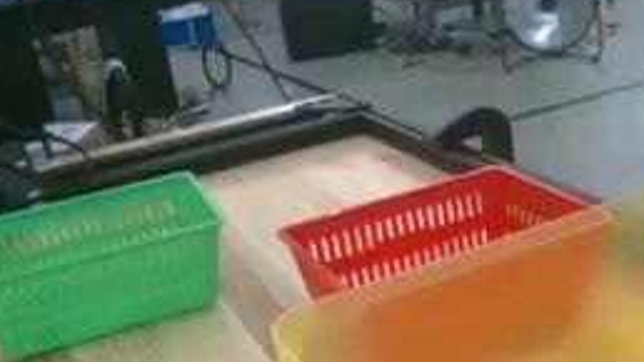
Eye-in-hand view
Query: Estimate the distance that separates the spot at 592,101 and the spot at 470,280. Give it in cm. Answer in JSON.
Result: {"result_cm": 354}
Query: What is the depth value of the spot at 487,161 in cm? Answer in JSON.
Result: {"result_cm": 64}
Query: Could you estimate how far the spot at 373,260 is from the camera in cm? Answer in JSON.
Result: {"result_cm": 48}
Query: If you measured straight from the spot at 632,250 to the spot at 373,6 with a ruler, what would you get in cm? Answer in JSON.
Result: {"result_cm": 491}
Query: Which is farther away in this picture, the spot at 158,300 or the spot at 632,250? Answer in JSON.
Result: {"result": "spot at 158,300"}
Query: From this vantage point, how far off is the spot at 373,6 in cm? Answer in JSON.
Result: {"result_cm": 519}
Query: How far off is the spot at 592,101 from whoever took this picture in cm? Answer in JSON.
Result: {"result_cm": 369}
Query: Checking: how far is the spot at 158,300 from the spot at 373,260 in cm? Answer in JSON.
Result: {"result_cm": 13}
